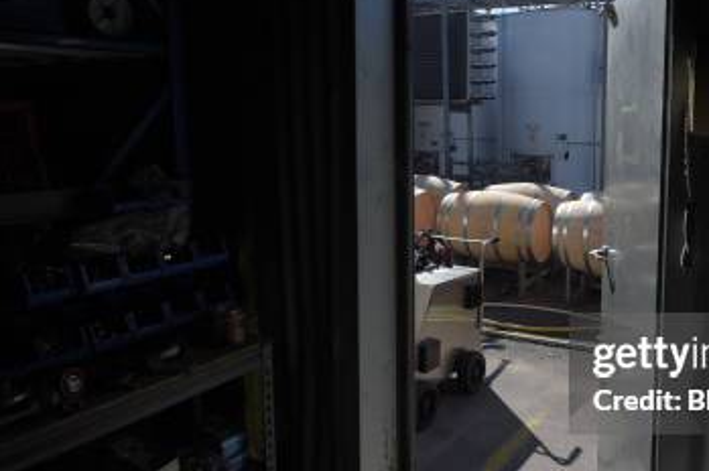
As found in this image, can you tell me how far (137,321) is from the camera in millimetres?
2734

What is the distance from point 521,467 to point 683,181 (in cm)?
275

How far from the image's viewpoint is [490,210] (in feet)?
29.0

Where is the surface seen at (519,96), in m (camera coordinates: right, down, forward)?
(3.60, -3.06, 14.84)

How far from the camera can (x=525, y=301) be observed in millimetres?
8448

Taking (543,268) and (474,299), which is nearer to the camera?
(474,299)

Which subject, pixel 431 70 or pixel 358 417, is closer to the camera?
pixel 358 417

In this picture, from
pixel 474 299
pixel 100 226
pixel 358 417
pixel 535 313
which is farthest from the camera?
pixel 535 313

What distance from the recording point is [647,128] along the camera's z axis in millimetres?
2903

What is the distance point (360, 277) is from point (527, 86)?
12667 millimetres

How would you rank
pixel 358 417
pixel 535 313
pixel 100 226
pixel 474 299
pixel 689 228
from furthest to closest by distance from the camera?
1. pixel 535 313
2. pixel 474 299
3. pixel 358 417
4. pixel 100 226
5. pixel 689 228

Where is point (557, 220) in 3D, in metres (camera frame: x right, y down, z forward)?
(2.50, -0.19, 8.29)

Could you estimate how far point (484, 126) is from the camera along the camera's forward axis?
50.1 ft

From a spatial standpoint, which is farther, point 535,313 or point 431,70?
point 431,70

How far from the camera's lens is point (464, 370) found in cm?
553

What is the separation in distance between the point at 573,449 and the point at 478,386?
48.1 inches

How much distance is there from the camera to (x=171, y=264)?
2834 millimetres

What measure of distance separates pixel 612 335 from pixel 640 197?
920 millimetres

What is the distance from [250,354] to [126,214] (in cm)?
74

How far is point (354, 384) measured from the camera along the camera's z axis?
3.15 m

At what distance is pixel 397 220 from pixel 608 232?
4.64ft

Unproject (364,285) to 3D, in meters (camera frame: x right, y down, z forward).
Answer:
(0.05, 0.22, 3.08)

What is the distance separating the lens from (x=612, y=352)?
3586mm
